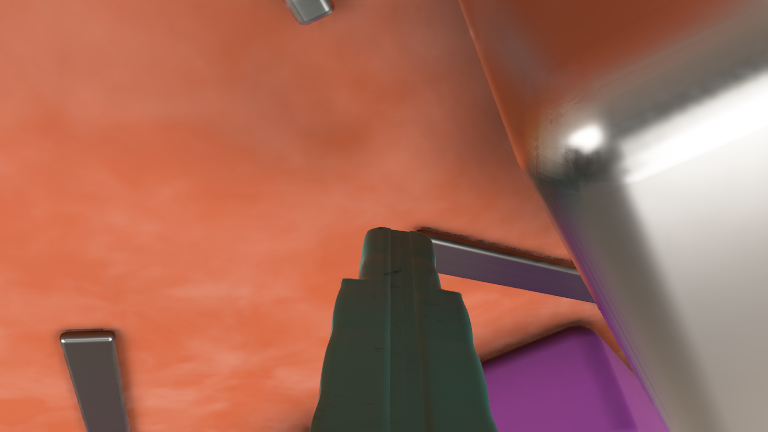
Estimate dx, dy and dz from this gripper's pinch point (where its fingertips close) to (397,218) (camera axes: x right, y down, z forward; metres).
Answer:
(0.002, -0.015, 0.058)

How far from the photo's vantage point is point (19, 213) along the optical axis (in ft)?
0.74

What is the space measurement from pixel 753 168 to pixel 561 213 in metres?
0.03

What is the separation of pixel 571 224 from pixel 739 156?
0.03 m

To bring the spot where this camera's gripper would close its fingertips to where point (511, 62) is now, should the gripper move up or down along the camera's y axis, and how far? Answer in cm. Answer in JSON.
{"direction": "up", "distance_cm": 4.3}

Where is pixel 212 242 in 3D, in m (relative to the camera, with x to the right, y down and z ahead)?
(-0.069, 0.011, 0.258)

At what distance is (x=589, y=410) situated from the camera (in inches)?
13.46

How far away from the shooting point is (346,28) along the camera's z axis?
187 mm

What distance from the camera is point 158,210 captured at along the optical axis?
0.24m

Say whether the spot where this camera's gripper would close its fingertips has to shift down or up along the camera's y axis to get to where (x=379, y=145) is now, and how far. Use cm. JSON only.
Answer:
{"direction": "up", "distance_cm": 4.1}

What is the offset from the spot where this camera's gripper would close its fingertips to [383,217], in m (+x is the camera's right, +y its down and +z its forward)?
(-0.004, -0.015, 0.056)

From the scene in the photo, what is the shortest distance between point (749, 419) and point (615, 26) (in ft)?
0.36

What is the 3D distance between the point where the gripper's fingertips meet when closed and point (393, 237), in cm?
1.5

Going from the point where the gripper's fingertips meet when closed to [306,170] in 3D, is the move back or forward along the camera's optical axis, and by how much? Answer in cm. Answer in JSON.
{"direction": "forward", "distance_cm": 2.5}

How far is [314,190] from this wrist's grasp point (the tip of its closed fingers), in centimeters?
5.3

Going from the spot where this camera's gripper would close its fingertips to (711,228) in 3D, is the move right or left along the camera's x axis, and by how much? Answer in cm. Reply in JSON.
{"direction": "right", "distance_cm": 5.1}

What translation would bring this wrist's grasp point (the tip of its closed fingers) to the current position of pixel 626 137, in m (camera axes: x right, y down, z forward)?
(0.032, -0.027, -0.114)

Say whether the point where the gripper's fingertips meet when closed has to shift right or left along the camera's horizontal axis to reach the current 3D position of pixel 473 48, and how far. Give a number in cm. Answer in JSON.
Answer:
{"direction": "right", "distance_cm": 2.5}

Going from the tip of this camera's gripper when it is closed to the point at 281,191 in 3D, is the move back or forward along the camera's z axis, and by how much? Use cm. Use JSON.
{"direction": "forward", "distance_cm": 3.2}

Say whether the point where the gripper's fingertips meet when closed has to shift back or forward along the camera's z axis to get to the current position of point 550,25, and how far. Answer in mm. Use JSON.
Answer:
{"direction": "back", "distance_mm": 100}
